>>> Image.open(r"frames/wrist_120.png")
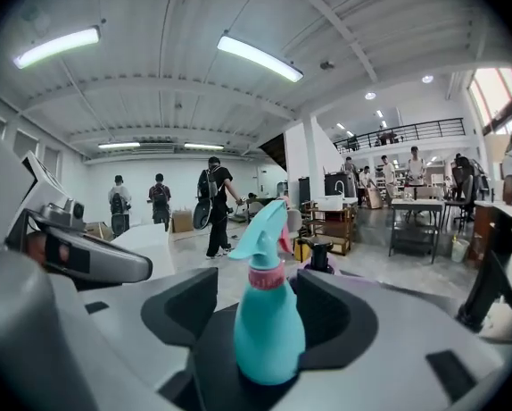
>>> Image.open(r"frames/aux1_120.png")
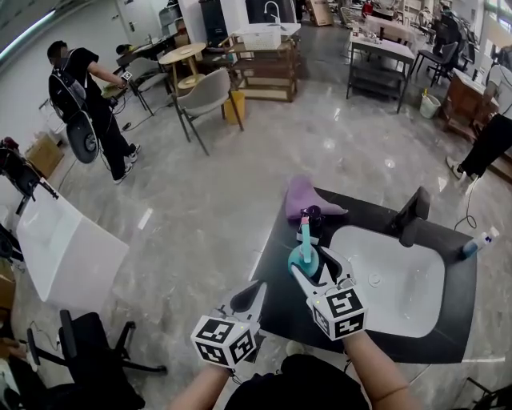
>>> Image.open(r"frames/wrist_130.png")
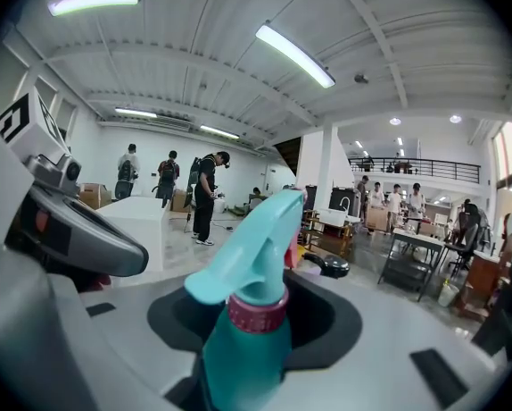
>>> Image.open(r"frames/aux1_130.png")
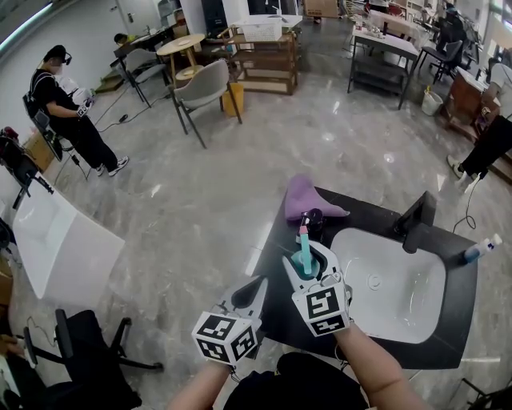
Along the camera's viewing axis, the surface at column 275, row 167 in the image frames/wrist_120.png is 5.7 m out.
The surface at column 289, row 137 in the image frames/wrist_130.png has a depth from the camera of 3.6 m.
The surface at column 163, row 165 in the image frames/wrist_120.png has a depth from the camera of 4.0 m.
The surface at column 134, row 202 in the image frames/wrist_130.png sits 1.5 m from the camera.
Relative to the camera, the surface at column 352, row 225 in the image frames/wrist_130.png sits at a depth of 1.8 m.
